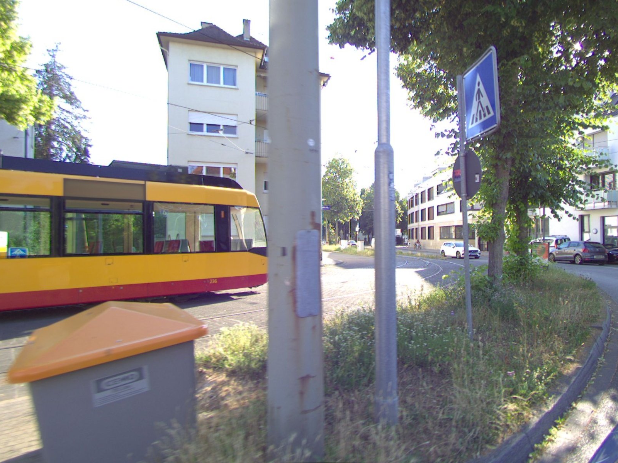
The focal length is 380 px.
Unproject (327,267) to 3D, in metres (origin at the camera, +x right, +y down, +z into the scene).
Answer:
(1.08, 1.98, 21.49)

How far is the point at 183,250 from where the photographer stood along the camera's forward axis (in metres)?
12.3

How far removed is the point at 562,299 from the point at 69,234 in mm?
10359

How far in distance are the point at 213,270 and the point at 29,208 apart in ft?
13.6

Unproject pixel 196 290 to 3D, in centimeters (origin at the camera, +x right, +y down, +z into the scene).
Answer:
(-287, 145, 1000)

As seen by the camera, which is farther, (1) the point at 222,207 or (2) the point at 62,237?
(1) the point at 222,207

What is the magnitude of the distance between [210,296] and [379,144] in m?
9.29

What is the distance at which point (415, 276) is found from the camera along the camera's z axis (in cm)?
1599

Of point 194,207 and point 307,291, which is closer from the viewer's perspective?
point 307,291

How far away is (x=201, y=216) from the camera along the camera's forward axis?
1259 cm

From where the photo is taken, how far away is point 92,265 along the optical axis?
8.73m

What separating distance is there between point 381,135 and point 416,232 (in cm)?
6965

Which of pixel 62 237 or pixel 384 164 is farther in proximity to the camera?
pixel 62 237

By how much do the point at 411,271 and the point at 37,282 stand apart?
1461 centimetres

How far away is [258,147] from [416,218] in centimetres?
5045

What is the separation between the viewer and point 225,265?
1056 centimetres

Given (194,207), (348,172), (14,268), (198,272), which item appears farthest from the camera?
(348,172)

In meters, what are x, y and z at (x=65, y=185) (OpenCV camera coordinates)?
(-5.24, -0.97, 8.56)

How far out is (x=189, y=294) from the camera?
10246mm

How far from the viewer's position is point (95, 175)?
29.4ft

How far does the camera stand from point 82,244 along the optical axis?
341 inches

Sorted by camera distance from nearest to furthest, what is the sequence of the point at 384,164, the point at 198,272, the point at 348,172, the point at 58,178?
the point at 384,164
the point at 58,178
the point at 198,272
the point at 348,172

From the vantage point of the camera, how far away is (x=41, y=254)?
8233 millimetres
